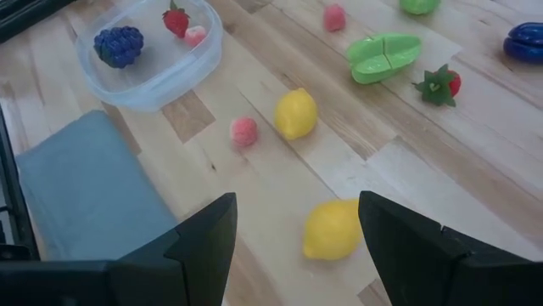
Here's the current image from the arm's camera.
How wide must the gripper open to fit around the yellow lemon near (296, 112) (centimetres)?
4.5 cm
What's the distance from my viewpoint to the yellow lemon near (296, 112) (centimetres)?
26.1 cm
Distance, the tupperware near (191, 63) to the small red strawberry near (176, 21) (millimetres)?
92 mm
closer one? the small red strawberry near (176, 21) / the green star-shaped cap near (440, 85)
the green star-shaped cap
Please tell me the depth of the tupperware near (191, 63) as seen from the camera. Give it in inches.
12.5 in
